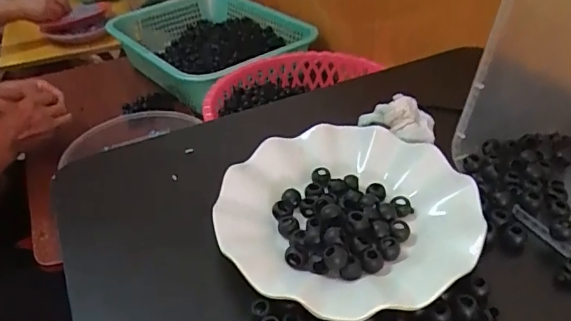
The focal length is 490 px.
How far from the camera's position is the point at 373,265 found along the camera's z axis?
31.6 cm

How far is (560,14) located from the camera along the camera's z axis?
1.200 feet

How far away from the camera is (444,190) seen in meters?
0.364

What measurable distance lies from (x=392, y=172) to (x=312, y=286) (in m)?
0.132

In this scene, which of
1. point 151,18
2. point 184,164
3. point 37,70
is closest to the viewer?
point 184,164

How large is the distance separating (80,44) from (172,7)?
35.6cm

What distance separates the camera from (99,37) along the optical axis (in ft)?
3.827

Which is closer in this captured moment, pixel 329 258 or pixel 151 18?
pixel 329 258

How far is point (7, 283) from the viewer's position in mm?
773

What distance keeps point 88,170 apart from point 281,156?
0.184 m

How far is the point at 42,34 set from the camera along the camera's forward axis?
4.446ft

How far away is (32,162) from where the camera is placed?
2.629ft

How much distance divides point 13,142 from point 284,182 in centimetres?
60.3

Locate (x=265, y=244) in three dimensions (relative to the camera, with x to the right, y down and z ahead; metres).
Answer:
(-0.014, 0.058, 0.340)

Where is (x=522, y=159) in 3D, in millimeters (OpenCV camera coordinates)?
(183, -1, 379)

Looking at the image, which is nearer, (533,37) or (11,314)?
(533,37)

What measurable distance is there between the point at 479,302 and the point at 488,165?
4.79 inches

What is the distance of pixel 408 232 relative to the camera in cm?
33.9

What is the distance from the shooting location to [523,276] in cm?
33.0

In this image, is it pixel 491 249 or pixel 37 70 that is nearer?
pixel 491 249

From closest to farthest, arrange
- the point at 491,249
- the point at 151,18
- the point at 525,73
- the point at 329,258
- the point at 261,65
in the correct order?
the point at 329,258 → the point at 491,249 → the point at 525,73 → the point at 261,65 → the point at 151,18

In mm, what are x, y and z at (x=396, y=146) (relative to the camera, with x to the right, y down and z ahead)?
(92, -11, 410)

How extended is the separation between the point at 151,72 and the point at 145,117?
0.200 m
